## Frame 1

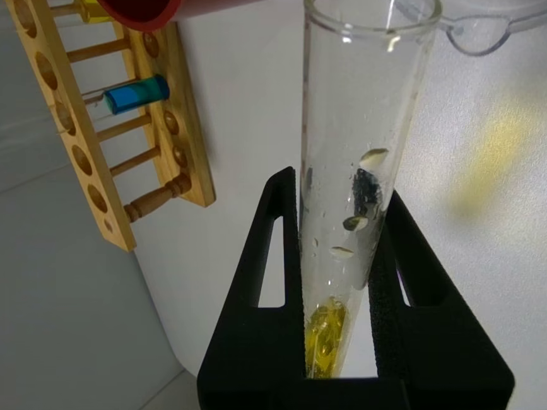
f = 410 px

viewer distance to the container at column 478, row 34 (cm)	12.1
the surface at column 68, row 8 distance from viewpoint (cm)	25.5
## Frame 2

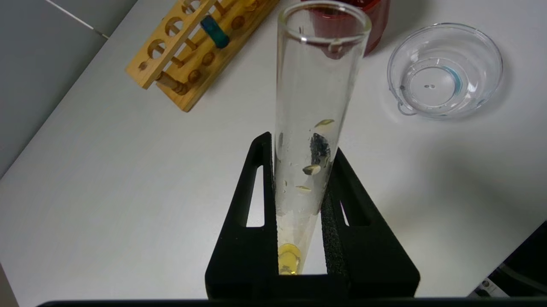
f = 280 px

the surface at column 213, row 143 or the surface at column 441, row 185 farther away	surface at column 213, row 143
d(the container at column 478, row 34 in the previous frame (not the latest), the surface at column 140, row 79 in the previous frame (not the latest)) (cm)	26.2
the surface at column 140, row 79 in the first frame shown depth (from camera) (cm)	31.9
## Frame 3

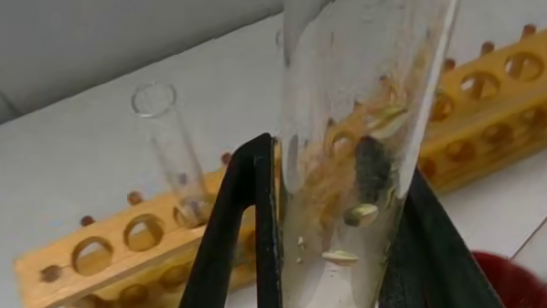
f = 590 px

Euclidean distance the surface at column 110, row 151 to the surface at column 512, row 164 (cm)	29.6
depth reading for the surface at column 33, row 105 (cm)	49.8
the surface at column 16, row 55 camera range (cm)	45.4
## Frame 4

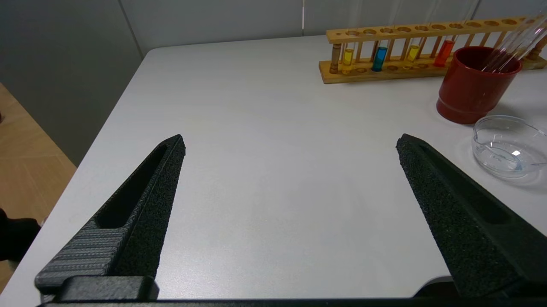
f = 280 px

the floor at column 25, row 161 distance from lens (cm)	173.0
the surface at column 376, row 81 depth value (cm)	49.3
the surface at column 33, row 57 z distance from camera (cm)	71.0
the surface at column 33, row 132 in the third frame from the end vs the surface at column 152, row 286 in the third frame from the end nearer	surface at column 152, row 286 in the third frame from the end
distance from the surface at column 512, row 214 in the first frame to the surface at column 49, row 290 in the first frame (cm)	51.8
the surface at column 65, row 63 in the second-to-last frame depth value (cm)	47.7
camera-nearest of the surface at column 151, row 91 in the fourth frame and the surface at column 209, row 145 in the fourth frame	surface at column 209, row 145 in the fourth frame
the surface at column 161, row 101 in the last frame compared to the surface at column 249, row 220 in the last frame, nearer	surface at column 249, row 220 in the last frame
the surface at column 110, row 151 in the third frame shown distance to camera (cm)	45.9
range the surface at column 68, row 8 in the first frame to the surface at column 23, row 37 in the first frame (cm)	3.3
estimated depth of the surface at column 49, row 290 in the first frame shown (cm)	51.4
